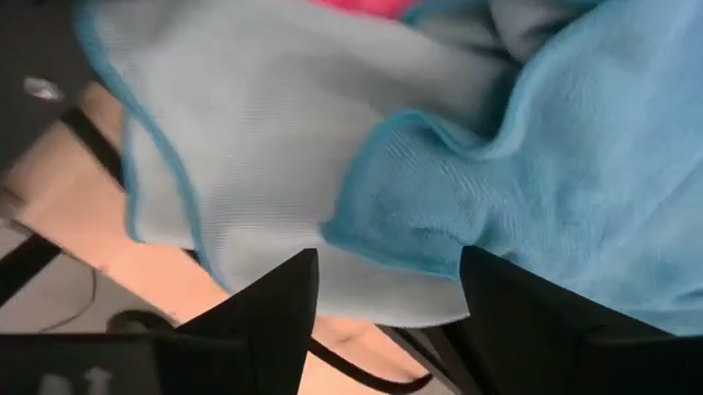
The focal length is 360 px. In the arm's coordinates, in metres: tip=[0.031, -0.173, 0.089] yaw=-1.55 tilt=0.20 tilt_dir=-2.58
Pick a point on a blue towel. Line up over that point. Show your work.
Blue towel: pixel (572, 195)
Going straight down, the gripper lands at: (375, 219)
Gap right in the image ≈ 0.076 m
Gap up in the image ≈ 0.005 m
Image right, in the arm's axes = (cos(yaw), sin(yaw)) = (cos(-1.55), sin(-1.55)) = (0.021, -1.000)
Image up, in the arm's axes = (-sin(yaw), cos(yaw)) = (1.000, 0.021)
Move = gap right × image right + gap up × image up = 0.076 × (0.021, -1.000) + 0.005 × (1.000, 0.021) = (0.007, -0.076) m
Target = tip + move = (0.031, -0.173) + (0.007, -0.076) = (0.038, -0.249) m
Distance to move = √(0.007² + (-0.076)²) = 0.076 m
Lined up to begin with (within 0.02 m)? 0.076 ≥ 0.02, so no
